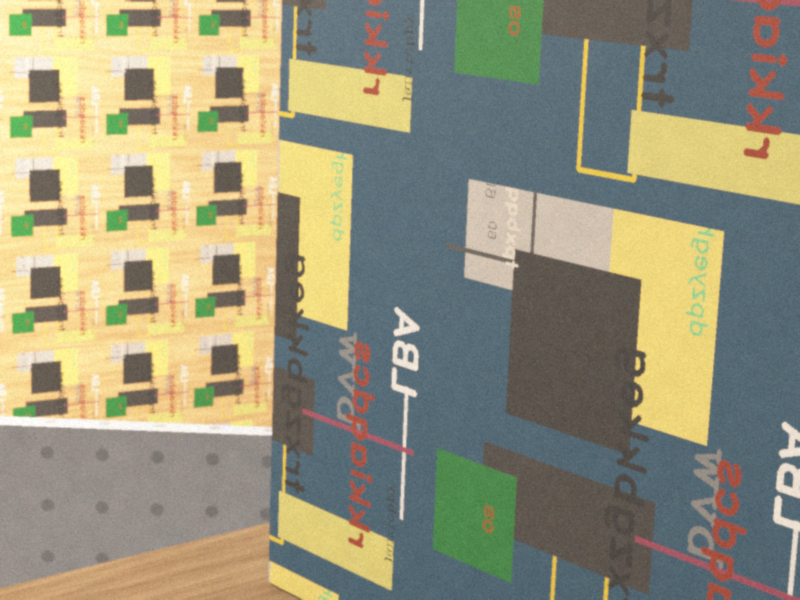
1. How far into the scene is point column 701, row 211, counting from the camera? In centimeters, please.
36.2 centimetres.
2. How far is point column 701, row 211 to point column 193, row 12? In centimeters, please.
260.5 centimetres.
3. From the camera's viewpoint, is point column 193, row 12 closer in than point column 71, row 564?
No.
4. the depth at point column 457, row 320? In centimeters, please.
42.2 centimetres.
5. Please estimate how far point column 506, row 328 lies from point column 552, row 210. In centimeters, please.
3.2 centimetres.
